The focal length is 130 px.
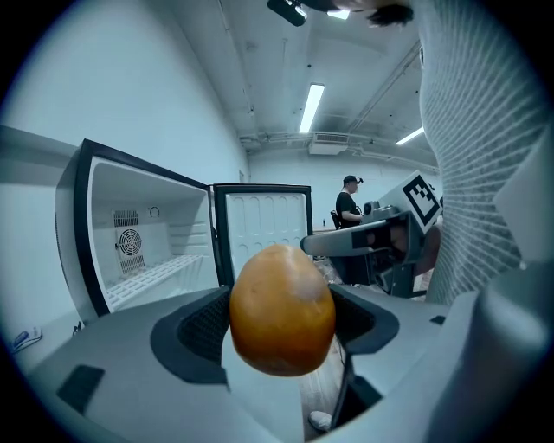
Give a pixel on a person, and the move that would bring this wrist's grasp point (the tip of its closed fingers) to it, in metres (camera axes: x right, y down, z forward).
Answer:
(351, 212), offset (1.016, -0.172, 1.568)

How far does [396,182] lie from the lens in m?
3.626

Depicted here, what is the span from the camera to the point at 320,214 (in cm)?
378.7

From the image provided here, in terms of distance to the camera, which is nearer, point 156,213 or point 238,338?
point 238,338

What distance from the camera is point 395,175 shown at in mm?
3632

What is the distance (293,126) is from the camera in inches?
115.14

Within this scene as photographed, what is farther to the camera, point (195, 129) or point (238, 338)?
point (195, 129)

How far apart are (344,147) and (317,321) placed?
4.323 metres

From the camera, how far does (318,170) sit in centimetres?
382.2

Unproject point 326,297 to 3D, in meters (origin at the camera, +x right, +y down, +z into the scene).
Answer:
(0.036, 0.056, 0.084)

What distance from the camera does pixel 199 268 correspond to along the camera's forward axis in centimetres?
45.3

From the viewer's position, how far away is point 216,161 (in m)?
1.800

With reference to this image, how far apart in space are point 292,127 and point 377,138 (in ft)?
8.340

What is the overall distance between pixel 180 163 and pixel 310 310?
1.451 meters

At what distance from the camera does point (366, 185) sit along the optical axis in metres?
3.724

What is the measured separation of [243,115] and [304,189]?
2919mm

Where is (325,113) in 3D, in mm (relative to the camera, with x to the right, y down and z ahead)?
(1104, -2499, 2431)

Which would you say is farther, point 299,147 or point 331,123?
point 299,147
